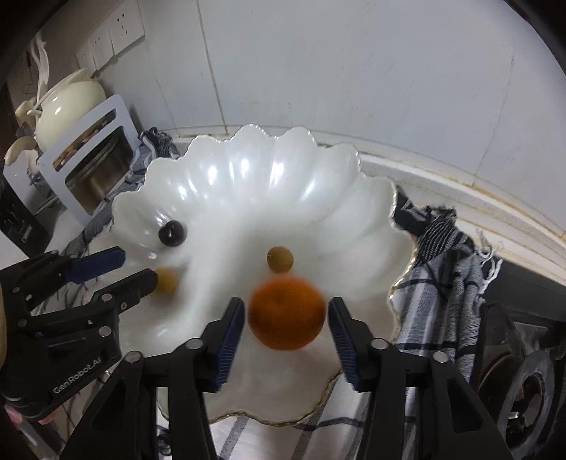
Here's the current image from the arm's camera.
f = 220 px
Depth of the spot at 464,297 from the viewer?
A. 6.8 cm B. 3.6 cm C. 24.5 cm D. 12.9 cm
D. 12.9 cm
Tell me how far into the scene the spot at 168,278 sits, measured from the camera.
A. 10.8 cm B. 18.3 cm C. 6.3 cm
B. 18.3 cm
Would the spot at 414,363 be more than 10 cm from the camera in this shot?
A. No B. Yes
A. No
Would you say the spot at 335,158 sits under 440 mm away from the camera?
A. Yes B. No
A. Yes
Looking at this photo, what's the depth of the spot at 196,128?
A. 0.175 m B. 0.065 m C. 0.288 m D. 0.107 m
C. 0.288 m
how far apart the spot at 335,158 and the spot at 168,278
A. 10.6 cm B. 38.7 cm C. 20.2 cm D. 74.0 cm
C. 20.2 cm
